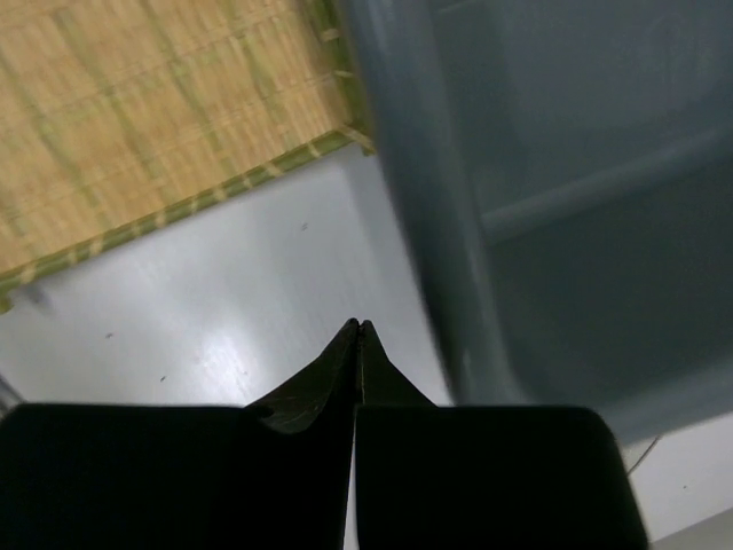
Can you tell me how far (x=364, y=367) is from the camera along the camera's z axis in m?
0.10

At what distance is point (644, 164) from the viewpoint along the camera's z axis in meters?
0.27

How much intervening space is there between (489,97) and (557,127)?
1.76 inches

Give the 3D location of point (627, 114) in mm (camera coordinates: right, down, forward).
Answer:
(144, -91, 256)

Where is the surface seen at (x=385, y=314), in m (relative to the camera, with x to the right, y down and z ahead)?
(0.005, 0.027, 0.284)

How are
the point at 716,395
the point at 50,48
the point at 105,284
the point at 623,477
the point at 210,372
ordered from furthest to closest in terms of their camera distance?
the point at 210,372, the point at 105,284, the point at 50,48, the point at 716,395, the point at 623,477

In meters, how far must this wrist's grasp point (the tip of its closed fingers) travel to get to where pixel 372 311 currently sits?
0.13

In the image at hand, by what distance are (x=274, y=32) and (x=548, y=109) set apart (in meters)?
0.15

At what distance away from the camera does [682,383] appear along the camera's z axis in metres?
0.15

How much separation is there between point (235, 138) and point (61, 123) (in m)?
0.08

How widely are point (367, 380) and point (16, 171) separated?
0.744 ft

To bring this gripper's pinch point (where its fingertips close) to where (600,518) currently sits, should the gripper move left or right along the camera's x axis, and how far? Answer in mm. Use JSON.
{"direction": "right", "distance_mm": 21}

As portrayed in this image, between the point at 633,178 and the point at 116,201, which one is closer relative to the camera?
the point at 116,201

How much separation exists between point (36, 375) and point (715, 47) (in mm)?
434

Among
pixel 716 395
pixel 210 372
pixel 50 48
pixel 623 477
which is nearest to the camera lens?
pixel 623 477

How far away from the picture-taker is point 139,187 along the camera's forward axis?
9.05 inches

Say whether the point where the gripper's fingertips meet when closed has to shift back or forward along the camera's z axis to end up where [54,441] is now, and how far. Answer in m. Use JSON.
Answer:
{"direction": "back", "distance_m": 0.117}

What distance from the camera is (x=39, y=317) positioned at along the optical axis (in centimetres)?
24.8

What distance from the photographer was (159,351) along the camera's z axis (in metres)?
0.27

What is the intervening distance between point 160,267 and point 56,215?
5.5 cm

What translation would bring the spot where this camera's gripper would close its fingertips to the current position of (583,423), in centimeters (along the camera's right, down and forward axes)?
(2.1, -0.8, -11.6)

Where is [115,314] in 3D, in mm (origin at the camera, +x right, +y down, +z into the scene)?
(-149, 24, 254)

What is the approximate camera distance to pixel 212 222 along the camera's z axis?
9.61 inches

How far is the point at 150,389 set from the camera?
0.904 feet

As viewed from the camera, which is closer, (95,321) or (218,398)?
(95,321)

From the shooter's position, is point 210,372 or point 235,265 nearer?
point 235,265

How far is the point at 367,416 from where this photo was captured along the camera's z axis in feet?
0.11
